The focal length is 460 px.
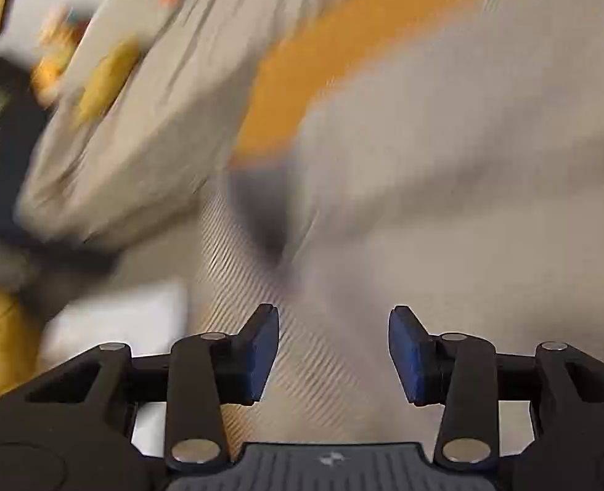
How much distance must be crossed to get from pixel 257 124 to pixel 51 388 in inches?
16.28

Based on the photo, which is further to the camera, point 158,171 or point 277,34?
point 158,171

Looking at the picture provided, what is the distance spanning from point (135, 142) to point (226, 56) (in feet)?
1.749

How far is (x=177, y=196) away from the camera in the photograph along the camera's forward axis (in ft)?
5.147

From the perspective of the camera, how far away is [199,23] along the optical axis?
1097mm

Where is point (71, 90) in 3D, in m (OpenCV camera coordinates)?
(-1.231, -0.789, 2.127)

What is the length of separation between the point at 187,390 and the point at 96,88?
187.0 centimetres

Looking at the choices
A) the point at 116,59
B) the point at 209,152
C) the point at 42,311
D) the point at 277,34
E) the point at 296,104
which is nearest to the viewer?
the point at 296,104

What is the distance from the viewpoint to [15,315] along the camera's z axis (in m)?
2.190

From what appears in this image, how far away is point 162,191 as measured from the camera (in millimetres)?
1539

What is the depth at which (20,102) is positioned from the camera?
2.219m

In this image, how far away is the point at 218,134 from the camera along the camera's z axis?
1.142m

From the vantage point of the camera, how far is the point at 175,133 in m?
1.175

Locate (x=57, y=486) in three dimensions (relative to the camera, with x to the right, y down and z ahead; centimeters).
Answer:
(-3.3, 3.3, 5.0)

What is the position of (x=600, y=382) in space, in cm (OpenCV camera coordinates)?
(5.5, 2.7, 7.0)

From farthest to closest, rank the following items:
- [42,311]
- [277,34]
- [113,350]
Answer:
[42,311]
[277,34]
[113,350]

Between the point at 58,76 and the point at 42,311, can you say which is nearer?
the point at 58,76

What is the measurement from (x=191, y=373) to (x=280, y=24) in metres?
0.809

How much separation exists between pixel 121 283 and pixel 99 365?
7.860 ft

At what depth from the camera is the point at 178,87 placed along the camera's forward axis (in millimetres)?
1097

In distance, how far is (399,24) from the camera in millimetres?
334

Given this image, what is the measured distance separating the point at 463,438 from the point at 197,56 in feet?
3.710

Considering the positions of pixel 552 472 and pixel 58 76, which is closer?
pixel 552 472
